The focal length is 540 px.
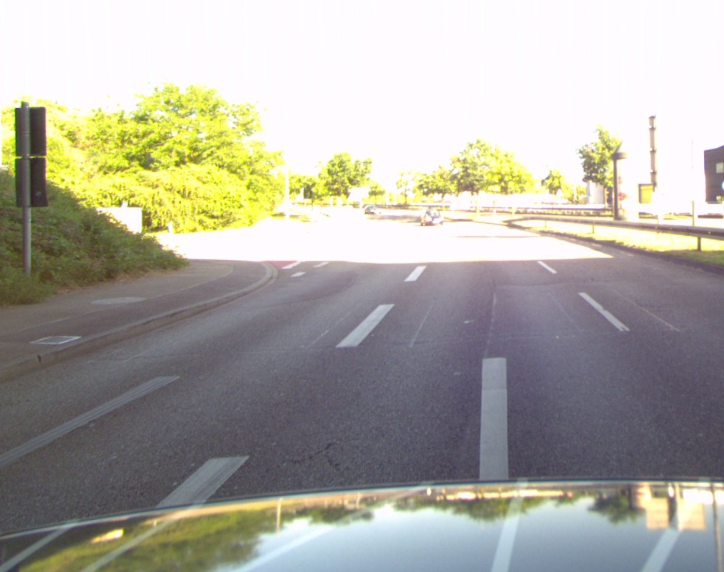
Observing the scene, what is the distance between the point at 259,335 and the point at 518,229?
29.5 m

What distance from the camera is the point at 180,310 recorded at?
10.9 meters

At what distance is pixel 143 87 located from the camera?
59546mm

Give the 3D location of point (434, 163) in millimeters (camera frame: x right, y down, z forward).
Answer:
(10317, -16686, 73321)

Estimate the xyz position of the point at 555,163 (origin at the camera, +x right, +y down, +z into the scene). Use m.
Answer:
(23.73, -14.81, 61.52)

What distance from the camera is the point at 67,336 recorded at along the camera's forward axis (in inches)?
352

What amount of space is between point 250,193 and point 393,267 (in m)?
38.4

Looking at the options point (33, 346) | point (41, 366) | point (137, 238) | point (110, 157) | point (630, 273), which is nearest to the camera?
point (41, 366)

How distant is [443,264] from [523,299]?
23.7 ft

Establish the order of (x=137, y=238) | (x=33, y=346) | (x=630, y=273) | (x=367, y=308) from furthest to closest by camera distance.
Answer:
(x=137, y=238) > (x=630, y=273) > (x=367, y=308) > (x=33, y=346)

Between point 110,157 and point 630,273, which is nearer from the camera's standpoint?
point 630,273

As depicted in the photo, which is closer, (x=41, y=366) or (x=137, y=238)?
(x=41, y=366)

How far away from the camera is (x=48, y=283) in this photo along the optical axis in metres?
12.2

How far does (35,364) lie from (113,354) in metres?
0.99

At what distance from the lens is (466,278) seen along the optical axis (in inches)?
514

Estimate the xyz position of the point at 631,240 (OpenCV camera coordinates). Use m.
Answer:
(10.06, -1.53, 18.34)

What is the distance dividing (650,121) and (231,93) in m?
51.4

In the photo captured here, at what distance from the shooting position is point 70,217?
17092 millimetres

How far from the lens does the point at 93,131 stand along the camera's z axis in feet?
202

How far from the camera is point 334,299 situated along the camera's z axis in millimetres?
11532

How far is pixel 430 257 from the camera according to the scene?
64.1 ft

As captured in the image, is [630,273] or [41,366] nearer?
[41,366]

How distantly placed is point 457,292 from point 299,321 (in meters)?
3.22
